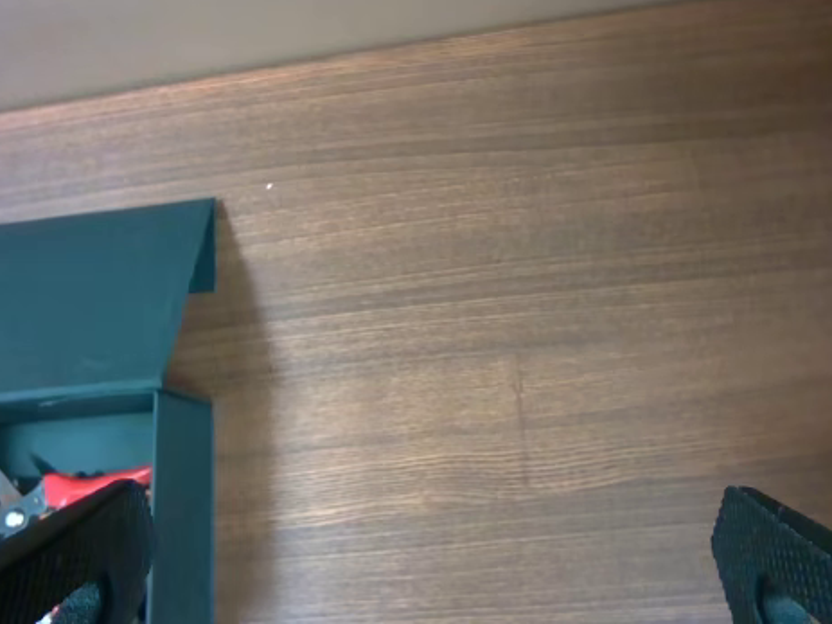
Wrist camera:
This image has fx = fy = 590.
With fingertips that can travel 7 in in a straight line, would the gripper fail to reach the lid @ (47, 324)?

Yep

Does the gripper move away from the box @ (18, 380) when it travels right?

Yep

